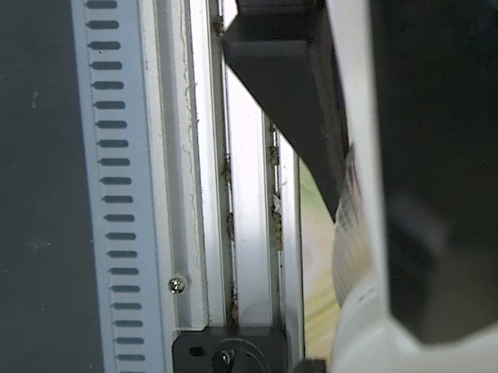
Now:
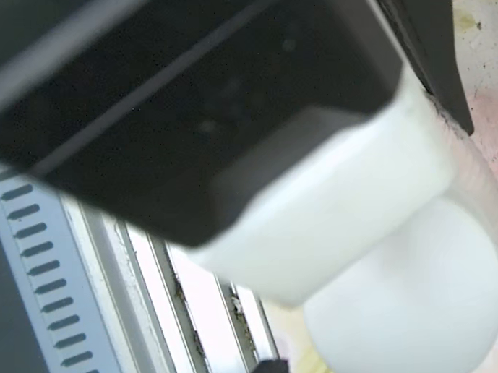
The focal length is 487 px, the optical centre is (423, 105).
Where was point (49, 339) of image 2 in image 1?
[97, 172]
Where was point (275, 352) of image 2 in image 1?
[299, 260]
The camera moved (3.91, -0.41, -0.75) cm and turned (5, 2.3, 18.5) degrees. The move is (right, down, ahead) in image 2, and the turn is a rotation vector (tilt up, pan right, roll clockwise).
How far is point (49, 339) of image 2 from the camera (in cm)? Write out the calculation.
In image 1: (97, 172)
Lens distortion: small, but non-square pixels can throw off triangulation
Depth ≈ 29.3 cm
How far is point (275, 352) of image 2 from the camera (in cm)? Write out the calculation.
In image 1: (299, 260)
Lens distortion: small, but non-square pixels can throw off triangulation
Depth ≈ 30.3 cm
